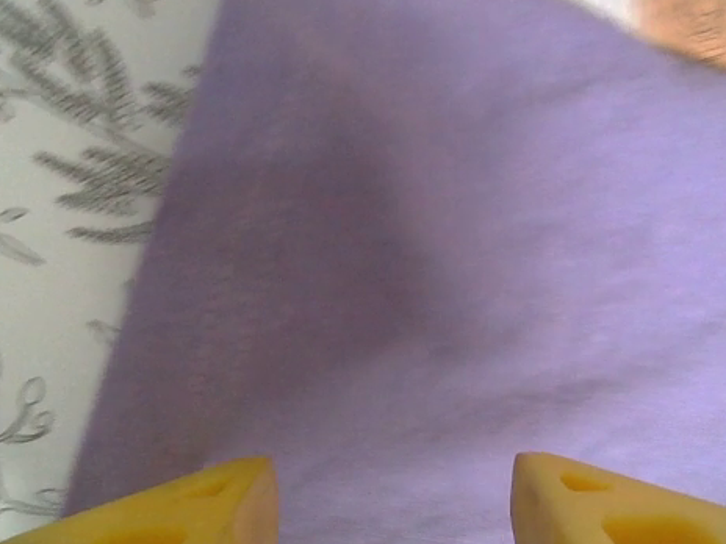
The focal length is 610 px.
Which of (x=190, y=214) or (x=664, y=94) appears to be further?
(x=664, y=94)

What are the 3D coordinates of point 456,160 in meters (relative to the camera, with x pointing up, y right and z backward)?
(0.023, 0.019, -0.125)

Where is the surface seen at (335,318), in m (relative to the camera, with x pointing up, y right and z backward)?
(-0.009, -0.005, -0.123)

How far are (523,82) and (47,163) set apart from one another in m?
0.09

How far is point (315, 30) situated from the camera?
11.7cm

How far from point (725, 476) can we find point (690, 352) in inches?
1.28

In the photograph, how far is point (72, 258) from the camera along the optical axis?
11.1 centimetres

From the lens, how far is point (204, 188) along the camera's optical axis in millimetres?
115

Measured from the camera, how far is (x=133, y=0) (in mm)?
109

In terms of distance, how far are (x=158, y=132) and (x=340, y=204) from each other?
36 millimetres

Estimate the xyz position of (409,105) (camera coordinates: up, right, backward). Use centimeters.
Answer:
(3.4, 0.9, -12.2)

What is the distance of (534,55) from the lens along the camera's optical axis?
127 millimetres

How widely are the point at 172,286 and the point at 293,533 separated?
55mm

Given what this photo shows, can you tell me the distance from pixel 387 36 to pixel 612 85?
2.06 inches

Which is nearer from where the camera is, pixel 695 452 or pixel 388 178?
pixel 388 178

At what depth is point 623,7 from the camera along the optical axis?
131 mm

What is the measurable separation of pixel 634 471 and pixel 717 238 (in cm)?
5.9

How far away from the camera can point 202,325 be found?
11.7 cm

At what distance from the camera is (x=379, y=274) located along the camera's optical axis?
0.12 m

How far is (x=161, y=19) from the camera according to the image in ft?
0.36
